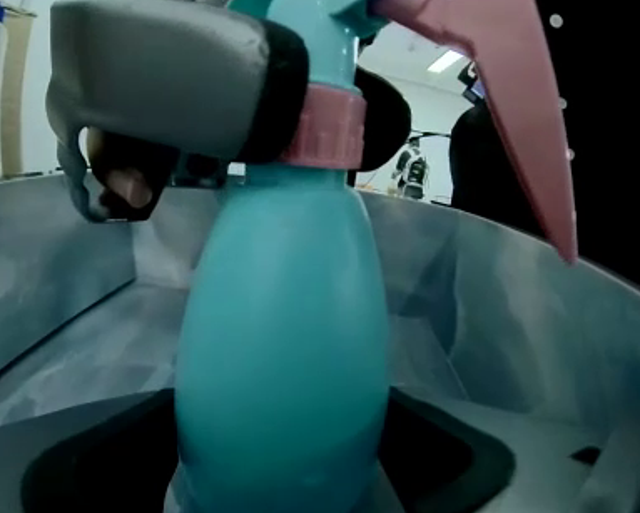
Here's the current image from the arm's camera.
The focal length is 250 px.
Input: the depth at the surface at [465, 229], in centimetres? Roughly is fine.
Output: 23 cm
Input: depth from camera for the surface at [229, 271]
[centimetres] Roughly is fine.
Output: 6 cm
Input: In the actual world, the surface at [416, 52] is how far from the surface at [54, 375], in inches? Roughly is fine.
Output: 184 in
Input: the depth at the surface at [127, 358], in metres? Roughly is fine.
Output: 0.15 m
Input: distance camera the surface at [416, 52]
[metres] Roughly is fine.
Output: 3.16 m
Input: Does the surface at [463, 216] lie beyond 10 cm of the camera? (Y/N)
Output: Y
